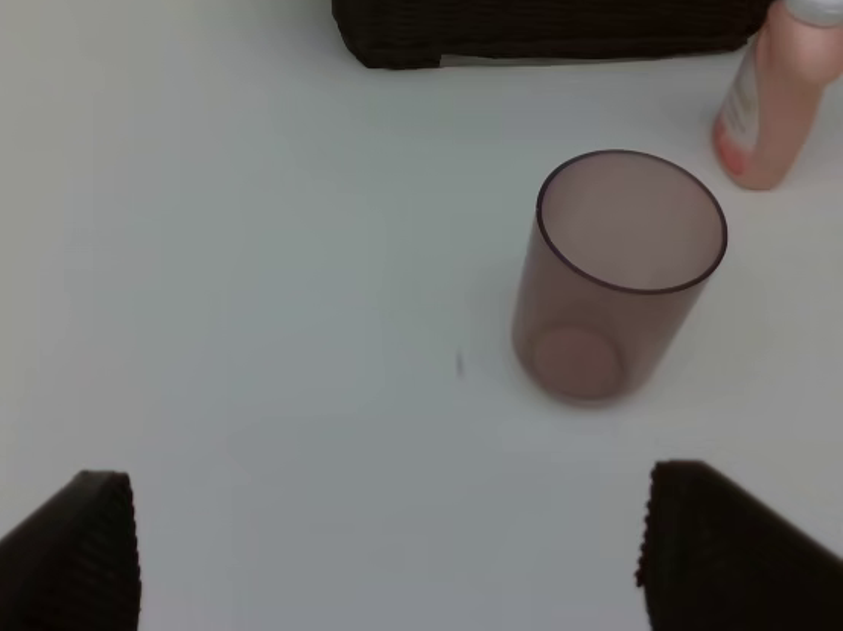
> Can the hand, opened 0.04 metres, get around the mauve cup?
No.
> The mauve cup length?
Approximately 0.105 metres.
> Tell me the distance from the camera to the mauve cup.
Approximately 0.377 metres.
